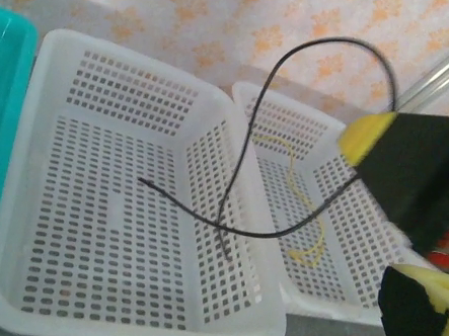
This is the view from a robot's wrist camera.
> Which way should I jog the tool to line it up with the white basket @ (97, 264), left or right?
a. left
b. right
a
> Along the gripper's forward direction, how far do the fingertips have left to the white basket @ (97, 264)?
a. 12.0 centimetres
b. 50.0 centimetres
c. 24.5 centimetres
c
